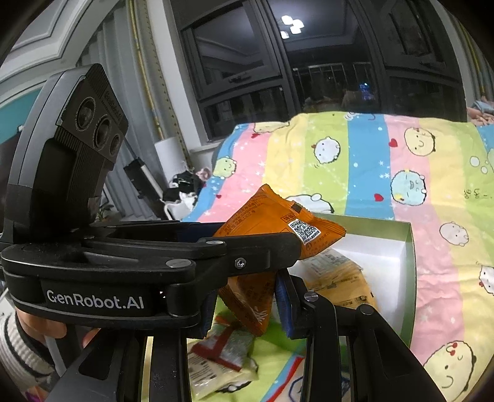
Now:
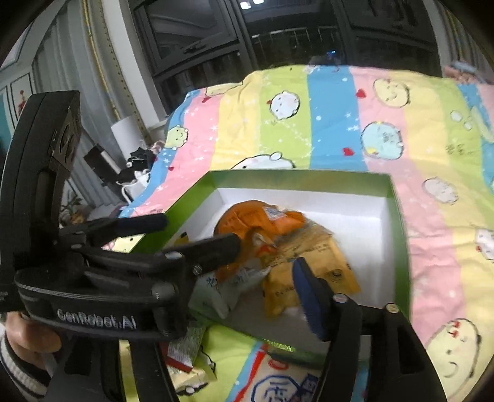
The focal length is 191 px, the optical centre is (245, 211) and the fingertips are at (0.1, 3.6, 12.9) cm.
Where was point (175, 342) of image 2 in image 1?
[228, 346]
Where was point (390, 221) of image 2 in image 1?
[406, 261]
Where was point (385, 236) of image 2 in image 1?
[402, 273]
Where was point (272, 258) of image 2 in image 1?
[316, 283]
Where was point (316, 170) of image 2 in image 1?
[349, 216]
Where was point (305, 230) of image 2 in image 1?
[341, 264]
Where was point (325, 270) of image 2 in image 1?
[354, 296]
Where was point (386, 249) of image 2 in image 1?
[401, 284]
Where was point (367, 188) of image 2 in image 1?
[391, 233]
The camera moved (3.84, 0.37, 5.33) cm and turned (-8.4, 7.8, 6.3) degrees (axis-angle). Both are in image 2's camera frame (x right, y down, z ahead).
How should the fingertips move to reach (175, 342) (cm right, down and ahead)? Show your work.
In image 1: (228, 346)
Lens distortion: too large to triangulate
Depth by eye ≈ 14.0 cm
Right of the camera ≈ -6.6 cm
Down from the camera ≈ 12.3 cm
From the fingertips = (right, down, depth) − fingertips = (-6.6, 12.3, 14.0) − (0.1, 3.6, 12.9) = (-6.7, 8.7, 1.1) cm
Between the fingers? no
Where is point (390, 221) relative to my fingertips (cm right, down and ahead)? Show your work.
In image 1: (406, 261)
Lens distortion: too large to triangulate
Depth by eye ≈ 16.3 cm
Right of the camera ≈ 15.7 cm
Down from the camera ≈ 1.0 cm
From the fingertips = (right, down, depth) − fingertips = (15.7, 1.0, 16.3) − (0.1, 3.6, 12.9) = (15.6, -2.6, 3.4) cm
Between the fingers? no
